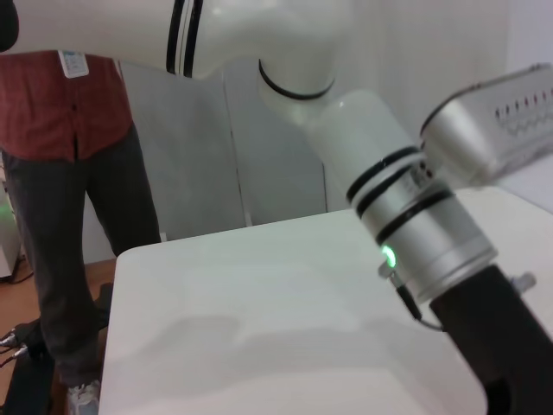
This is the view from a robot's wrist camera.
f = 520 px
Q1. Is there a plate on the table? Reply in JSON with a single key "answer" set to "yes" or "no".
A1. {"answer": "no"}

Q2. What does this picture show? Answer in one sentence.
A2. A white and silver robot arm with black bands reaches over an empty white table, while a person in a red shirt and dark trousers stands on the left.

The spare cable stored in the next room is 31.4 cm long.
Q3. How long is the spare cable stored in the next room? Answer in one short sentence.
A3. The spare cable is 31.4 cm long.

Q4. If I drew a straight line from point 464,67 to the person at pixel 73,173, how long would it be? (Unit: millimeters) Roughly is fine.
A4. 878

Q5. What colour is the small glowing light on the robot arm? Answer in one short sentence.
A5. The light is green.

